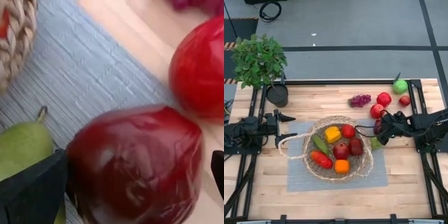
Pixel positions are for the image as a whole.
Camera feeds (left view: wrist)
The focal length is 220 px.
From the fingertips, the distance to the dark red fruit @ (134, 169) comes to 12 mm.
